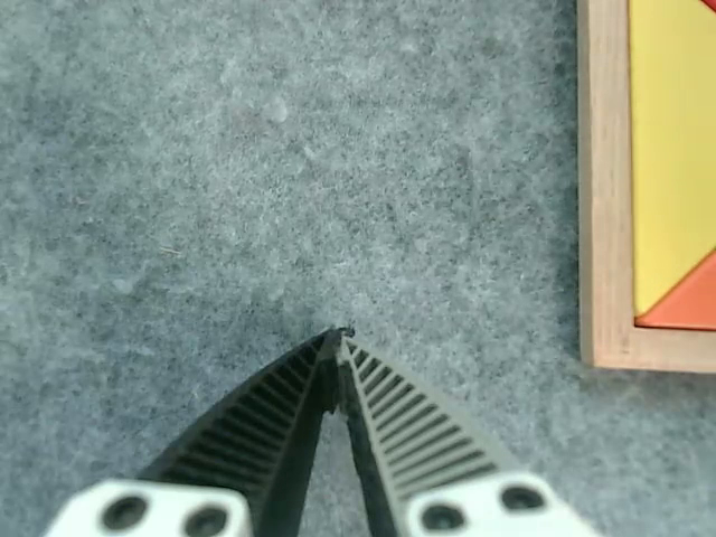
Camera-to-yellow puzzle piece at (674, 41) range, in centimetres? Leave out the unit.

12.8

